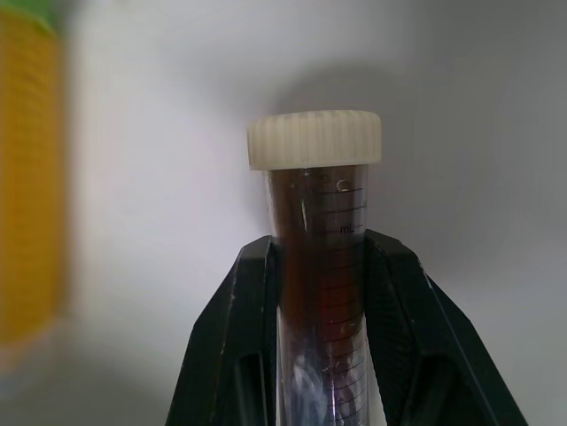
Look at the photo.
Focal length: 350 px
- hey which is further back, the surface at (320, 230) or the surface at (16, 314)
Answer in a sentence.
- Ranking the surface at (320, 230) and the surface at (16, 314) by depth, the farther comes out as the surface at (16, 314).
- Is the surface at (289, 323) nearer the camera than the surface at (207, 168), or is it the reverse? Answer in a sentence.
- Of the surface at (289, 323) and the surface at (207, 168), the shallower in depth is the surface at (289, 323).
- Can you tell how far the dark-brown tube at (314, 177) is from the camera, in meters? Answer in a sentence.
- The photo places the dark-brown tube at (314, 177) at a depth of 0.079 m.
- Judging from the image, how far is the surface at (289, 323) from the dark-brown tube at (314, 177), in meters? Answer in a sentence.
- The straight-line distance between the surface at (289, 323) and the dark-brown tube at (314, 177) is 0.037 m.
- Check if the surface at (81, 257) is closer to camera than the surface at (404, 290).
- No
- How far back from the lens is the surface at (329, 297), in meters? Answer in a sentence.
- The distance between the camera and the surface at (329, 297) comes out to 0.084 m.
